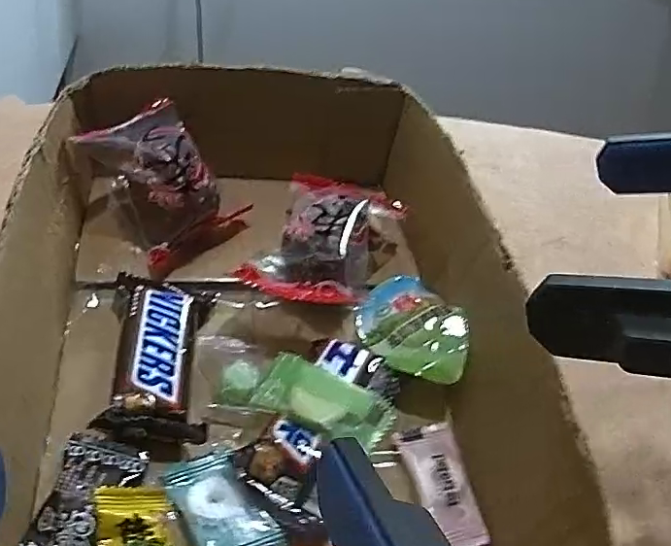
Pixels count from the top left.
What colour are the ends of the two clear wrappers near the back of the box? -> Red
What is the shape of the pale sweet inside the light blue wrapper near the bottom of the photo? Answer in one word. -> Ring
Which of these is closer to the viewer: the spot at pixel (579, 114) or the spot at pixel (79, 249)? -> The spot at pixel (79, 249).
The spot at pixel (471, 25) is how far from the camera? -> About 761 mm.
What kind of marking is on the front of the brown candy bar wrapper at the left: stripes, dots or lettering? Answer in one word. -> Lettering
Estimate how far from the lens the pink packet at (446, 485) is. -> About 199 mm.
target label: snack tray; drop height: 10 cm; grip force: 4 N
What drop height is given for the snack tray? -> The drop height given is 10 cm.
